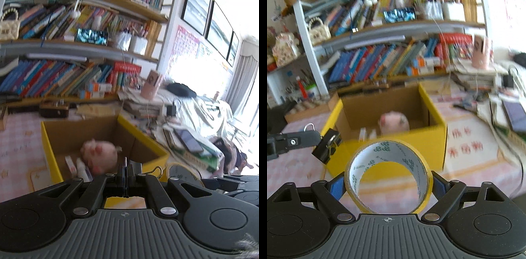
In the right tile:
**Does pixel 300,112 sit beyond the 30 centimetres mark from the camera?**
Yes

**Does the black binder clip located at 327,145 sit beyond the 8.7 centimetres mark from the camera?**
Yes

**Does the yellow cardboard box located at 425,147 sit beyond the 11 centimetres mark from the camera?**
Yes

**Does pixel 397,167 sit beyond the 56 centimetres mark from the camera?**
No

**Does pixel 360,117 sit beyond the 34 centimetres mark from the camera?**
Yes

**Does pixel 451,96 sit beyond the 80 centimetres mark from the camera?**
No

